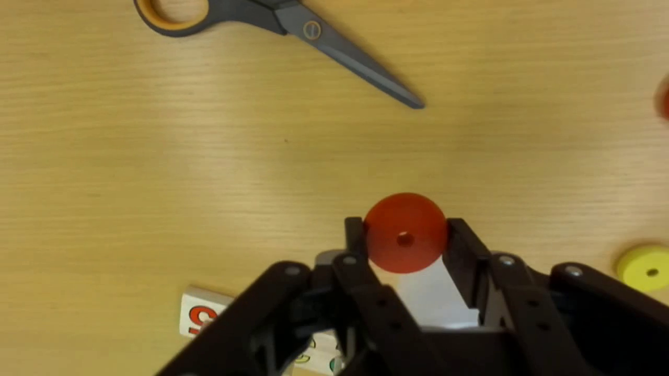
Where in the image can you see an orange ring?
(405, 225)

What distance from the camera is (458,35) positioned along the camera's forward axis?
221mm

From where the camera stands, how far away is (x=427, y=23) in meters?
0.220

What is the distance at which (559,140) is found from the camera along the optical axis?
24.3cm

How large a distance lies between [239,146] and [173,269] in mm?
140

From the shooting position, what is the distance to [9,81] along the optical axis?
10.59 inches

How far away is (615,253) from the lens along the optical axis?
0.277 m

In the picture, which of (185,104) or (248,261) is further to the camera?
(248,261)

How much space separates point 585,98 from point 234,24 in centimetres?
21.5

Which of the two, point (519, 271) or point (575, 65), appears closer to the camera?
point (519, 271)

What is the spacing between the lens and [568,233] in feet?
0.899

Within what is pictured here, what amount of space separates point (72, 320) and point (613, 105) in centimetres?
49.3

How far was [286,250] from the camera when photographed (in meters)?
0.313

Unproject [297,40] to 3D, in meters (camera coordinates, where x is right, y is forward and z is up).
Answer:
(-0.024, 0.233, 0.091)

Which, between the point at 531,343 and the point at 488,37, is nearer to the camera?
the point at 531,343

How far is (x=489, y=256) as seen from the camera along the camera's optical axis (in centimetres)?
13.0

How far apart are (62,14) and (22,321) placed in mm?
328

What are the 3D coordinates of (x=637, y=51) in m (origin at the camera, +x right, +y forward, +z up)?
(0.167, 0.214, 0.078)
